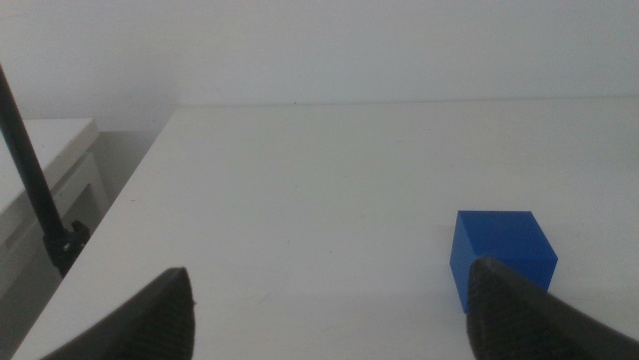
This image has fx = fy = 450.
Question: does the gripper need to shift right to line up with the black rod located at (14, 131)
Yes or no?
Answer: no

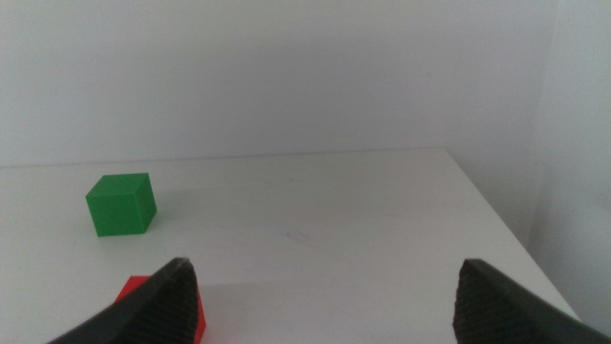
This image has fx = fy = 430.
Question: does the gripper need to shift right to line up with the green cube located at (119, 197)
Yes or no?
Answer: no

